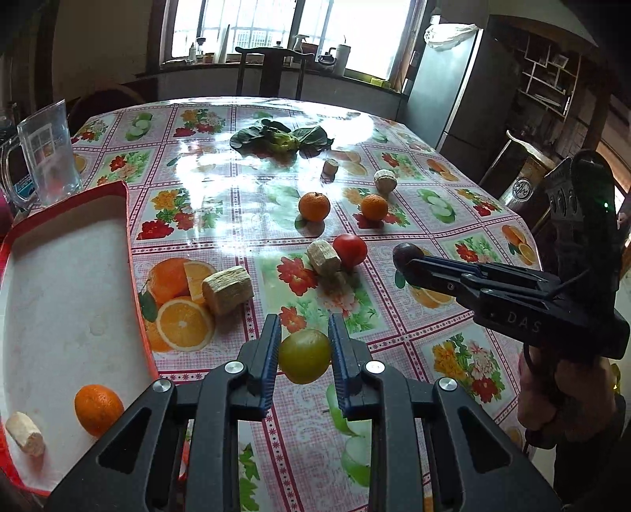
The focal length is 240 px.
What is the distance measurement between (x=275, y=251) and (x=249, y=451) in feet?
0.57

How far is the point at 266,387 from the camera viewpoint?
75mm

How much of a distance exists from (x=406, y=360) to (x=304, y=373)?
114mm

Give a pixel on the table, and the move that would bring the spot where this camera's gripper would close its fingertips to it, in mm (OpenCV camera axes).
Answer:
(244, 220), offset (-63, -75, 122)

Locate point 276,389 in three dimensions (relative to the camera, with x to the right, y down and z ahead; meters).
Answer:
(-0.018, 0.088, 0.146)

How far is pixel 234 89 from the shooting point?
1.18m

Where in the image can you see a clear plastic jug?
(49,153)

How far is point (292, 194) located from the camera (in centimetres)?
30.2

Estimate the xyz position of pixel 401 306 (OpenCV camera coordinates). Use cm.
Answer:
(9.2, 4.5, 21.4)

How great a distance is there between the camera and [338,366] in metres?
0.09

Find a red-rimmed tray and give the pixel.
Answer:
(79, 289)

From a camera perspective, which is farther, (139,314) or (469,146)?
(469,146)

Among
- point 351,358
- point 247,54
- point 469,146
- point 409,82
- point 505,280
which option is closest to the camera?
point 351,358

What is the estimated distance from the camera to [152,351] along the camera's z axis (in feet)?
0.47

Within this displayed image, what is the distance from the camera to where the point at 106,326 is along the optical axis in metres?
0.14

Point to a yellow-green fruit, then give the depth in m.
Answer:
[304,357], 0.104 m

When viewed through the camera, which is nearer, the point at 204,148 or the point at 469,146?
the point at 204,148

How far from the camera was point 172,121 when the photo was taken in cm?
35.8

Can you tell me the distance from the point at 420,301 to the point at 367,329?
7.3 cm

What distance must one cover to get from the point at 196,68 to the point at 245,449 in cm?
169.8

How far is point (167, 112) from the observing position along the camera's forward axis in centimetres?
36.3
